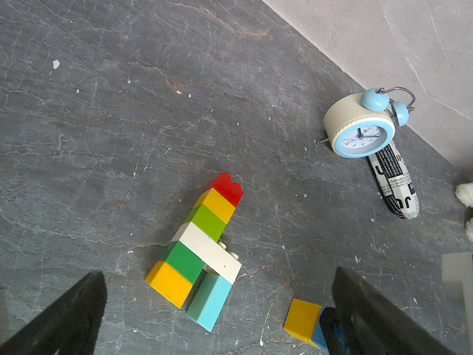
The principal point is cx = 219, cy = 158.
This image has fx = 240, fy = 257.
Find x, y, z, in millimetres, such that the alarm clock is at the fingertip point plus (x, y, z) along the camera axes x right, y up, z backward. 186, 92, -224
